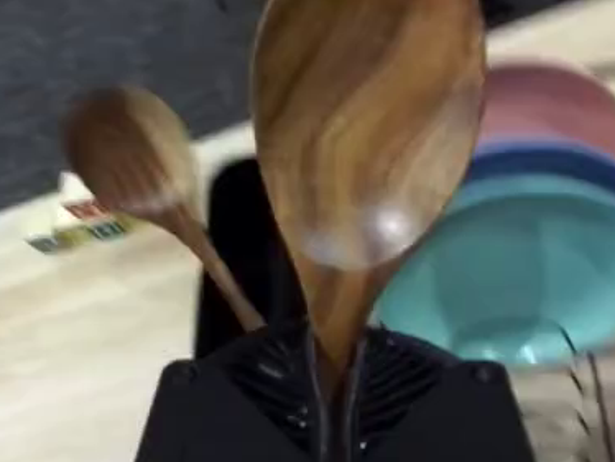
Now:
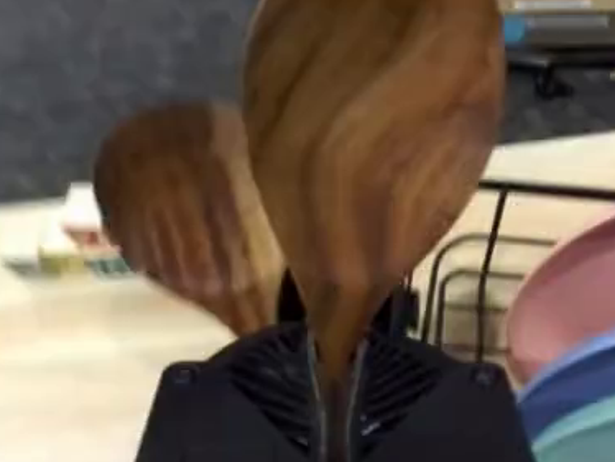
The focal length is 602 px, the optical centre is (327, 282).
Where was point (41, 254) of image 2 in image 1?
[55, 230]
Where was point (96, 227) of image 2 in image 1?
[87, 200]
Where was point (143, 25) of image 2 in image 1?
[111, 30]
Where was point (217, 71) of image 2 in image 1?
[188, 59]
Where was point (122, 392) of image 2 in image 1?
[135, 317]
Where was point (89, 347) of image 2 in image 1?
[105, 292]
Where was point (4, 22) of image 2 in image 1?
out of view
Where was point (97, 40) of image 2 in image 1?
[72, 53]
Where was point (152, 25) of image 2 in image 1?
[119, 28]
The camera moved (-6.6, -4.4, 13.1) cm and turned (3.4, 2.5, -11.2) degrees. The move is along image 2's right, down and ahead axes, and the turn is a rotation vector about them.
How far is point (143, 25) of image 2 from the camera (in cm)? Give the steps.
Match in image 1: (111, 30)
Lens distortion: small
Without the rotation = (111, 30) rotated by (-3.4, -2.5, 11.2) degrees = (136, 29)
Parallax in x = 136 - 143 = -7 px, too small to triangulate
Depth ≈ 203.1 cm
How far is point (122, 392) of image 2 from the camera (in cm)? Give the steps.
Match in image 1: (135, 317)
Lens distortion: small
Without the rotation = (135, 317) rotated by (-3.4, -2.5, 11.2) degrees = (98, 312)
Parallax in y = 312 - 392 = -80 px
Pixels from centre = 312 - 282 = 30 px
Depth = (focal length * move down - pixels from centre * move ahead) / parallax = (602 * (-4.4) - 30 * 13.1) / (-80) = (-2648.8 - 393) / (-80) = -3041.8 / (-80) = 38.0 cm
